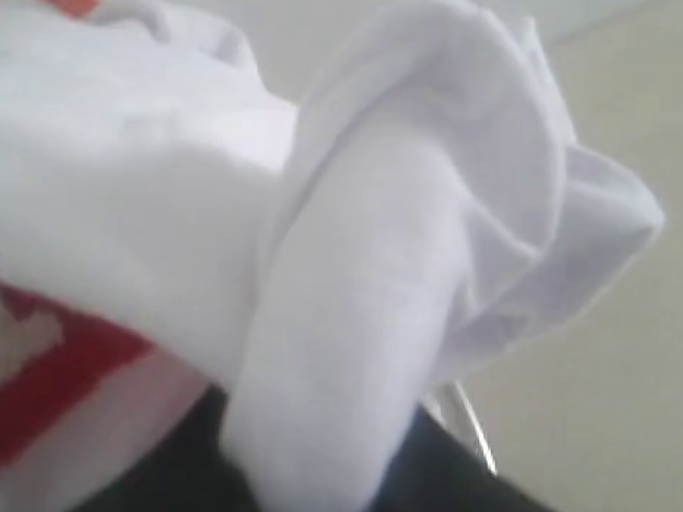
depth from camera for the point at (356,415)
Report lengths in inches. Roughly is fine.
3
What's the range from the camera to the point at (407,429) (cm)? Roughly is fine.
8
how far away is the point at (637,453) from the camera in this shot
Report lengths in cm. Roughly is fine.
34
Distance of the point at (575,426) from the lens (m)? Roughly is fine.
0.34
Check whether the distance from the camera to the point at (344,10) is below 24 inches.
Yes
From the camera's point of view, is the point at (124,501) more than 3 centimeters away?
Yes
